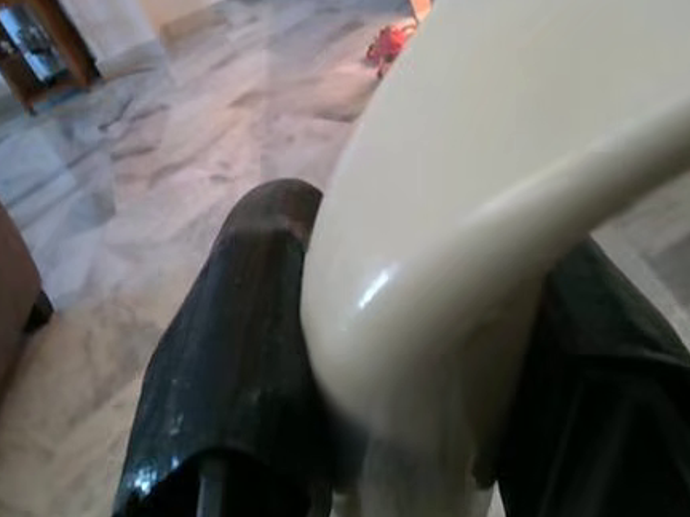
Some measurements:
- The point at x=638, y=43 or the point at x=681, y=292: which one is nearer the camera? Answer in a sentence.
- I'd say the point at x=638, y=43.
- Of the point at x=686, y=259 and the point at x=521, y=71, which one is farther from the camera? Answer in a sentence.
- The point at x=686, y=259 is more distant.
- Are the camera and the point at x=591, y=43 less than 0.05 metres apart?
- Nope
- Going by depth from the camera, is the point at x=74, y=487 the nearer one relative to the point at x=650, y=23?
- Nope
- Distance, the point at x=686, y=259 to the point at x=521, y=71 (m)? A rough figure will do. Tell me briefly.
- Looks like 1.12 metres.
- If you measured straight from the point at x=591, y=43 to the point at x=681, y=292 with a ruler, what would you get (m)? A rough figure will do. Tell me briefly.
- roughly 1.07 metres
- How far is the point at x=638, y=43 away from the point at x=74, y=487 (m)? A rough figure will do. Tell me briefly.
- Around 1.29 metres.
